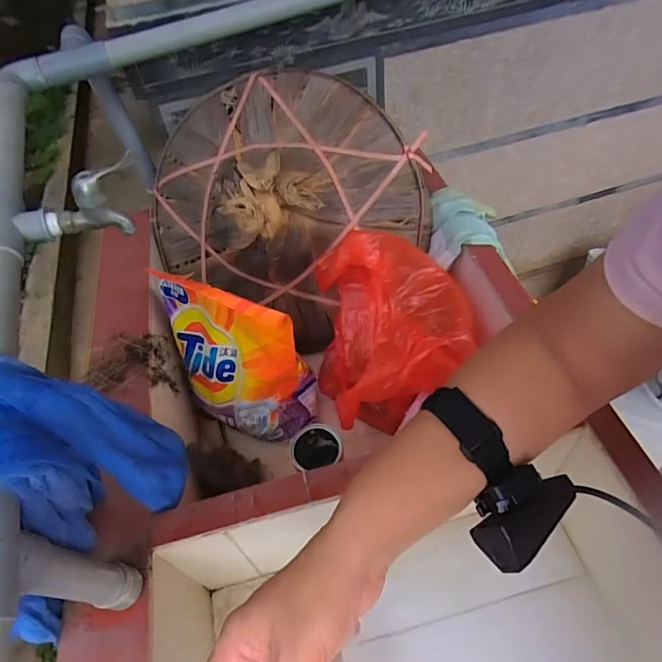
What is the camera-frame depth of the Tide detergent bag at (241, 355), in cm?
64.5
